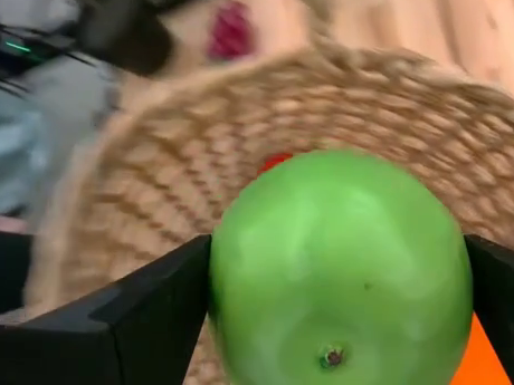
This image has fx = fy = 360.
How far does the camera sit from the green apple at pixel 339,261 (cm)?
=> approx. 7.8 centimetres
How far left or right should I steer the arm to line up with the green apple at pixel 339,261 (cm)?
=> 0.4 centimetres left
